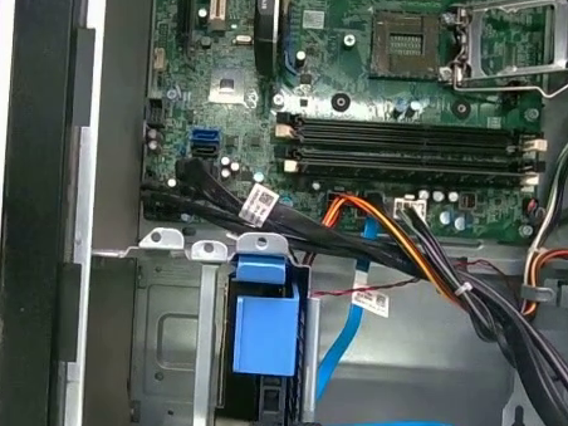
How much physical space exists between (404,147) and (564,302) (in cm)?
12.3

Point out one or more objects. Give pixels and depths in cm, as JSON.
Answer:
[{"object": "metal drive cage", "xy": [171, 360], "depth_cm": 31.4}, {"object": "disk", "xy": [264, 333], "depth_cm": 16.6}]

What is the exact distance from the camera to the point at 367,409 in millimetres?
319

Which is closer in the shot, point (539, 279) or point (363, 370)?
point (539, 279)

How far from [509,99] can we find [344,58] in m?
0.10

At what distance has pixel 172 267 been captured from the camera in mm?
318

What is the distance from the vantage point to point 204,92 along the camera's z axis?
1.033ft

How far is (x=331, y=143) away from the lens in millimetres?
308

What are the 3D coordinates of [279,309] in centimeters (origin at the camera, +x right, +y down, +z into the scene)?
(-0.2, 3.3, 16.7)

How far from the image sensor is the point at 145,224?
30.7 cm

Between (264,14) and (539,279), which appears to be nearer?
(264,14)

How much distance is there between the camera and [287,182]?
1.021 feet

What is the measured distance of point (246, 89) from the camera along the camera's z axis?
31.6 centimetres

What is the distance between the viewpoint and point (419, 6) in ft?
1.07

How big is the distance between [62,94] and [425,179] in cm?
21.8

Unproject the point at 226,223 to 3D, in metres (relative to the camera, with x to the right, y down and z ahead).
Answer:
(-0.029, 0.005, 0.253)

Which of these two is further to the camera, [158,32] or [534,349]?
[158,32]

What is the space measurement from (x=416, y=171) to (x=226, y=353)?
0.17 metres
